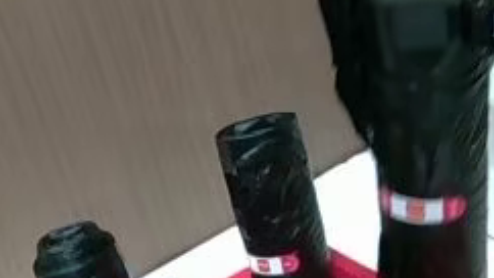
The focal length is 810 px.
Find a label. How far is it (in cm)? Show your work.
Location: (411, 209)
Endpoints: (381, 204), (464, 213)
Span in the image = sqrt((464 - 381)^2 + (213 - 204)^2) = 83 px
Actual span ≈ 3.2 cm
Depth = focal length * actual span / span in the image = 810 * 3.2 / 83 = 31.2 cm
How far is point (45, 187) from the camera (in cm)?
58.8
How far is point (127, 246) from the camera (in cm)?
62.9
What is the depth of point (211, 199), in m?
0.656
